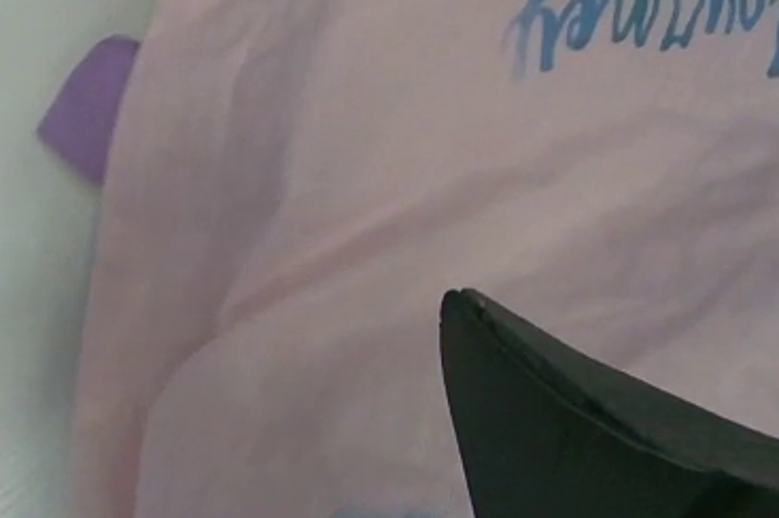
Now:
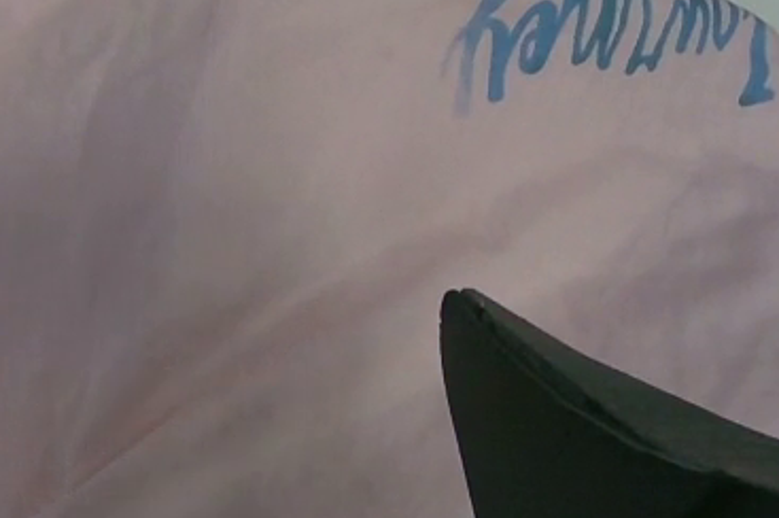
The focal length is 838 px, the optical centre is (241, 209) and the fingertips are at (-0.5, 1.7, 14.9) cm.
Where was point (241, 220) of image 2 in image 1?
[341, 159]
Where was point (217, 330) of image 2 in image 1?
[321, 239]
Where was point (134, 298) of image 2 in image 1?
[263, 214]
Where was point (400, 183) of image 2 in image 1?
[465, 133]
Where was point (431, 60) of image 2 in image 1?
[492, 39]
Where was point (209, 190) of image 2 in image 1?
[317, 137]
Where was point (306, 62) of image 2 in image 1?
[393, 43]
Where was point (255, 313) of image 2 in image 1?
[351, 226]
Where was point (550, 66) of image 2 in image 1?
[593, 44]
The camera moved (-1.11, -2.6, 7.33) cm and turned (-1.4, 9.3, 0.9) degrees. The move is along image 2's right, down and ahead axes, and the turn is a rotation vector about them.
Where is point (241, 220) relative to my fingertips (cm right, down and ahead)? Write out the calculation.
In image 1: (341, 159)
Lens distortion: small
Without the rotation = (341, 159) rotated by (1.4, -9.3, -0.9) degrees = (204, 138)
Parallax in y = 138 - 220 = -82 px
Pixels from centre = 138 - 209 = -71 px
Depth = (focal length * move down - pixels from centre * move ahead) / parallax = (838 * (-2.6) - (-71) * 7.33) / (-82) = (-2178.8 - (-520.43)) / (-82) = -1658.37 / (-82) = 20.2 cm
Right of the camera = (x - centre x) * depth / focal length = (241 - 241) * 20.2 / 838 = 0.0 cm
Down from the camera = (y - centre y) * depth / focal length = (220 - 209) * 20.2 / 838 = 0.3 cm
From the fingertips = (right, down, depth) - fingertips = (0.0, 0.3, 20.2) - (-0.5, 1.7, 14.9) = (0.5, -1.4, 5.3) cm
Would the fingertips close on that exact spot? no
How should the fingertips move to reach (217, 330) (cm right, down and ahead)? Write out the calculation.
In image 1: (321, 239)
Lens distortion: small
Without the rotation = (321, 239) rotated by (1.4, -9.3, -0.9) degrees = (185, 218)
Parallax in y = 218 - 330 = -112 px
Pixels from centre = 218 - 209 = 9 px
Depth = (focal length * move down - pixels from centre * move ahead) / parallax = (838 * (-2.6) - 9 * 7.33) / (-112) = (-2178.8 - 65.97) / (-112) = -2244.77 / (-112) = 20.0 cm
Right of the camera = (x - centre x) * depth / focal length = (217 - 241) * 20.0 / 838 = -0.6 cm
Down from the camera = (y - centre y) * depth / focal length = (330 - 209) * 20.0 / 838 = 2.9 cm
From the fingertips = (right, down, depth) - fingertips = (-0.6, 2.9, 20.0) - (-0.5, 1.7, 14.9) = (-0.1, 1.2, 5.1) cm
Would the fingertips close on that exact spot? no
